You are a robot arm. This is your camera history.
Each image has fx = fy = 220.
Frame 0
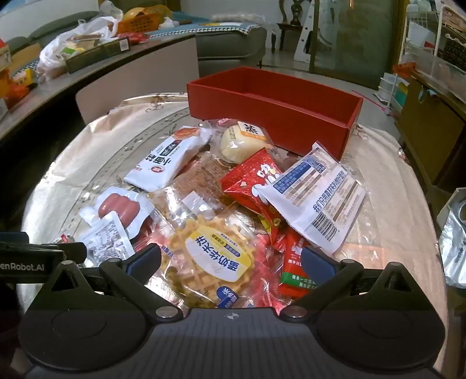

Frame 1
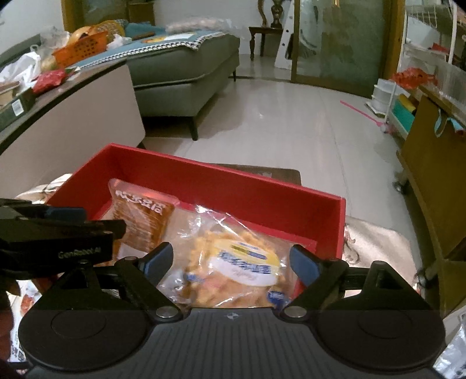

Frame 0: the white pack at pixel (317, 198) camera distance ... 19.7 cm
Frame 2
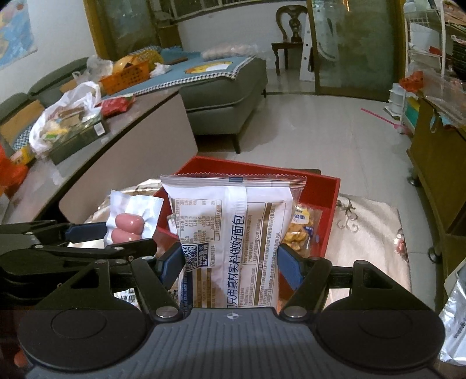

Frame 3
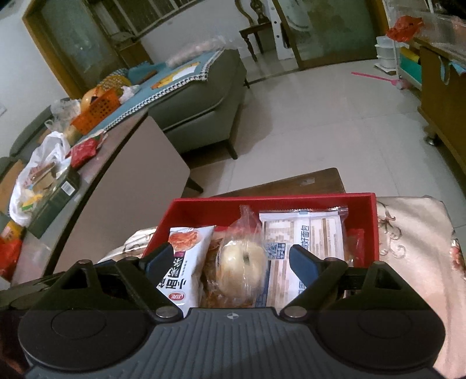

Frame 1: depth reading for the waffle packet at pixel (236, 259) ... 16.0 cm
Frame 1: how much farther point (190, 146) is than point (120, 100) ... 30.7 cm
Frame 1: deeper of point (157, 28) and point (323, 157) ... point (157, 28)
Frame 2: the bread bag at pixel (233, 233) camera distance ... 13.2 cm
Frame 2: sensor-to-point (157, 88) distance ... 83.5 cm
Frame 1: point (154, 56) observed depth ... 56.4 cm
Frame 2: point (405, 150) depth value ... 83.7 cm
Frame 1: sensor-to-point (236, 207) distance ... 22.6 cm
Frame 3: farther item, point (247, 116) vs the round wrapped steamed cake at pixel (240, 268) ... point (247, 116)
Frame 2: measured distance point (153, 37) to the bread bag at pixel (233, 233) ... 227.2 cm
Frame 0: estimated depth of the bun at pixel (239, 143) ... 24.4 cm
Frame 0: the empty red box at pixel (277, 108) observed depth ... 27.3 cm
